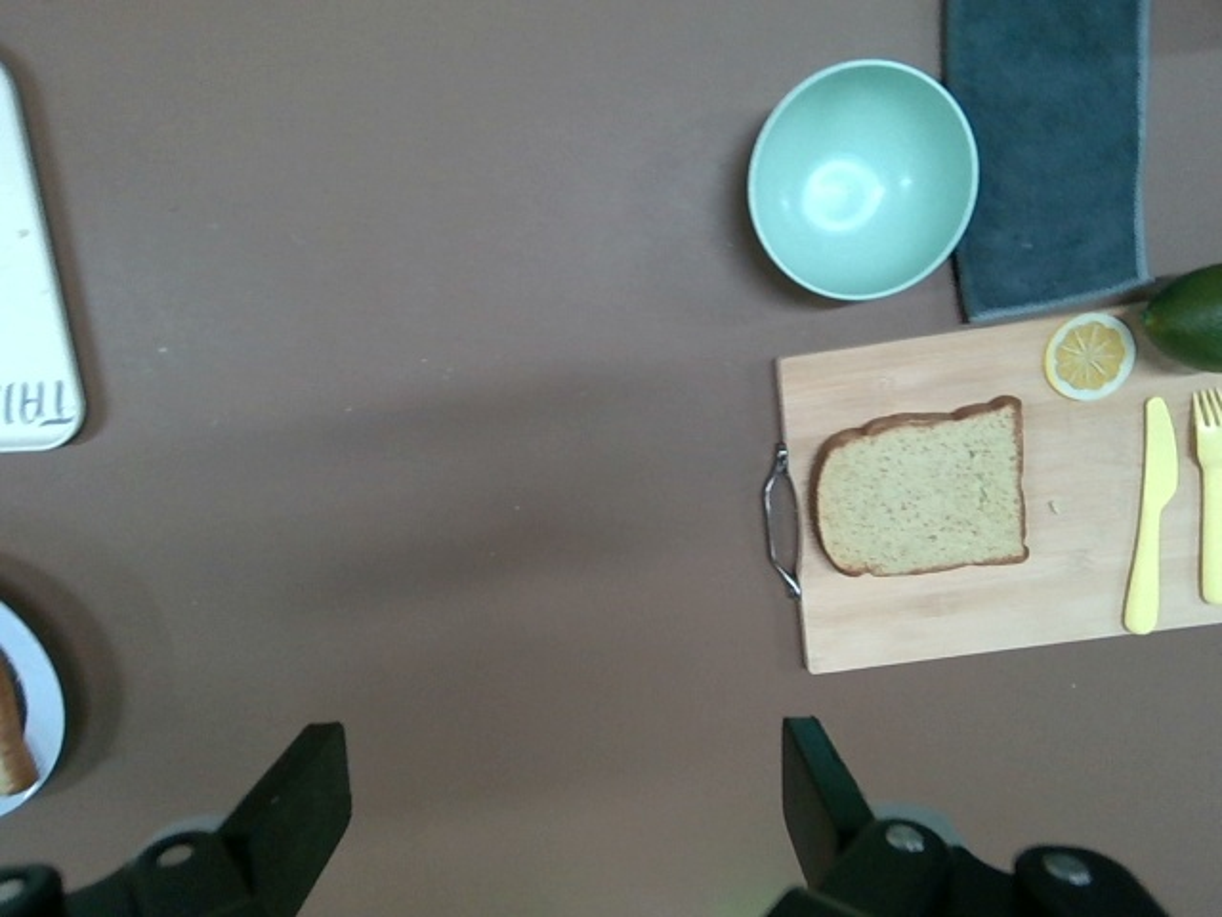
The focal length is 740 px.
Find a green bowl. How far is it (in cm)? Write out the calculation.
Location: (863, 176)
Opposite edges: (863, 60), (863, 298)
Size in the image = 298 − 60 = 238 px
Physical size ≈ 13.5 cm
Distance from the camera = focal length × physical size ÷ size in the image = 740 × 13.5 ÷ 238 = 42.0 cm
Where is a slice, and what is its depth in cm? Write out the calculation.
Location: (919, 491)
Opposite edges: (814, 500), (1019, 478)
Size in the image = √((1019 − 814)² + (500 − 478)²) = 206 px
Physical size ≈ 14.2 cm
Distance from the camera = focal length × physical size ÷ size in the image = 740 × 14.2 ÷ 206 = 51.0 cm
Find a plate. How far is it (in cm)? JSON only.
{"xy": [41, 682], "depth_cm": 53.7}
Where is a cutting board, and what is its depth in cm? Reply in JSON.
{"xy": [1062, 597], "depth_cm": 52.8}
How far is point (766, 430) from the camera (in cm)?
51.6
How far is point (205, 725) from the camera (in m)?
0.575
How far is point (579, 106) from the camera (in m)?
0.469
